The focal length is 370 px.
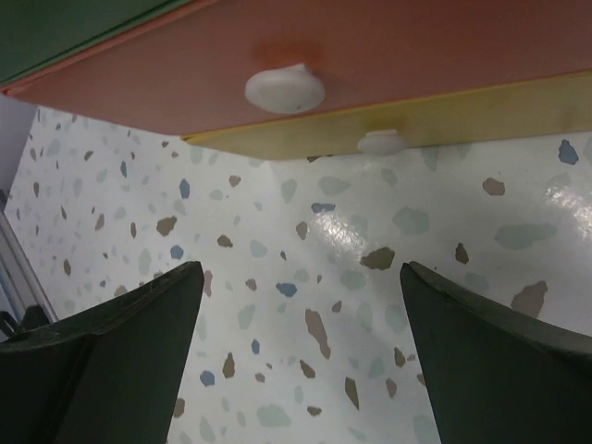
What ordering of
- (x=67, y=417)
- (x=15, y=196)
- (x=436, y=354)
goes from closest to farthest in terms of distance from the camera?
(x=67, y=417), (x=436, y=354), (x=15, y=196)

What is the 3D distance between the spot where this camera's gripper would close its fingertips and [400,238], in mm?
72

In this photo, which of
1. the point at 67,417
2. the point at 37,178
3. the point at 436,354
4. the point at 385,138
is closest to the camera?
the point at 67,417

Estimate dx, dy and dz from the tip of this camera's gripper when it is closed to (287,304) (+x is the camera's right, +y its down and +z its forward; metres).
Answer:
(-0.009, 0.032, 0.085)

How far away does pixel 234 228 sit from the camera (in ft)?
0.850

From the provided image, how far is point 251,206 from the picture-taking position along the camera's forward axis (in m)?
0.251

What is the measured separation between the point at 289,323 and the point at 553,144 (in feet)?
0.566

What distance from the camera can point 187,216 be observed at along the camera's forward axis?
0.285 metres

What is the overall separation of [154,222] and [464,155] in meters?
0.244

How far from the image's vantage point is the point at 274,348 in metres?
0.240

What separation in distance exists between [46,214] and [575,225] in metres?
0.486

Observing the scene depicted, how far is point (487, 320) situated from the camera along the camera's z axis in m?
0.085

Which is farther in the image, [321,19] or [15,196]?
[15,196]

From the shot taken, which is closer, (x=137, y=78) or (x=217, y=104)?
(x=137, y=78)

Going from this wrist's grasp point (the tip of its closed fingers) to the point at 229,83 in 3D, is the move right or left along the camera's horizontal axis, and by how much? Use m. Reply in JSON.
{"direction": "left", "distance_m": 0.019}

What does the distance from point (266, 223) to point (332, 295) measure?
0.216 feet

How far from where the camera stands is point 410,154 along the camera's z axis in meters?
0.194

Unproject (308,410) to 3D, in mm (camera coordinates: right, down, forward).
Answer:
(3, 114, 226)

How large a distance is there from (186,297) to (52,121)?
0.393 m

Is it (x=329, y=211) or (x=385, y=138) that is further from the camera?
(x=329, y=211)

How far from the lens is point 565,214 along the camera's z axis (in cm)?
15.7

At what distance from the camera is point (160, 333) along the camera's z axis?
0.107m

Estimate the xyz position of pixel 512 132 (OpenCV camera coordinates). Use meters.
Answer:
(0.090, -0.041, 0.155)

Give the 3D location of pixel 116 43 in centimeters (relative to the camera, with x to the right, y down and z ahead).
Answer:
(-4.1, -4.0, 7.9)

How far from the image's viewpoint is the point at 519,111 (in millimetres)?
125

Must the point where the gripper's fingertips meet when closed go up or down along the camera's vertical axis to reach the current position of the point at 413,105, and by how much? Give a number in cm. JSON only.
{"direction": "up", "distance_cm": 5.8}

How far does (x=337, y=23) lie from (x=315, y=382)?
204 millimetres
